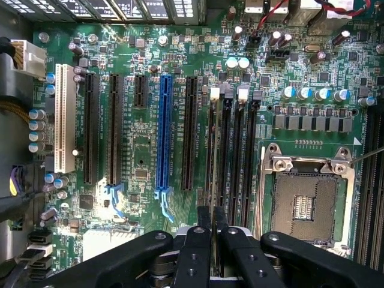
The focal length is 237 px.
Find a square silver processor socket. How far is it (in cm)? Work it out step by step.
Position in the image: (306, 204)
Opposite edges: (257, 187), (352, 197)
Apparent size = sqrt((352 - 257)^2 + (197 - 187)^2) = 96 px
True size ≈ 7.7 cm
Distance from the camera = focal length * true size / apparent size = 237 * 7.7 / 96 = 19.0 cm
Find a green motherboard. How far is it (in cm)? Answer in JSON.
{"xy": [141, 150], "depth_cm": 19.5}
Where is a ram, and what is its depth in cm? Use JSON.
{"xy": [211, 156], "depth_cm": 19.1}
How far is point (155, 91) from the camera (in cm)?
19.1
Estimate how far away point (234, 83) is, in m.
0.187
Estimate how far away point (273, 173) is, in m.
0.191
